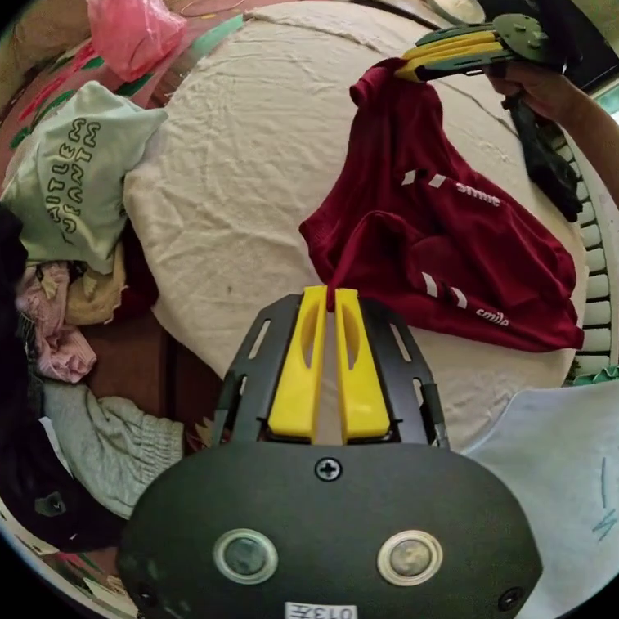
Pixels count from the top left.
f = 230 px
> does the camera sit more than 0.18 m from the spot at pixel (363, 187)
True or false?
true
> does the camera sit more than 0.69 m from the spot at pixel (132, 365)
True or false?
false
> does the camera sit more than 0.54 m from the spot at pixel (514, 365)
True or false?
false
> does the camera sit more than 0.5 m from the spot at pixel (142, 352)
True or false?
false
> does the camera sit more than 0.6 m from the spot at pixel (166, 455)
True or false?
false
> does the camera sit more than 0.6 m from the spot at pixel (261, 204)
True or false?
false
